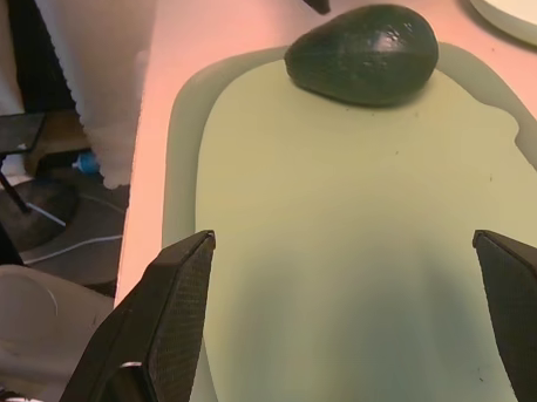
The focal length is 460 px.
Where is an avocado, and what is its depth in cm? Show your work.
Location: (373, 55)
Edges: (285, 55), (437, 55)
Apparent span = 437 - 285 = 152 px
True span ≈ 9.9 cm
Depth = focal length * true span / apparent span = 460 * 9.9 / 152 = 30.0 cm
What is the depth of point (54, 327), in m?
0.408
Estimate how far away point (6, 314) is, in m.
0.378
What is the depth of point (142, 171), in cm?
27.1
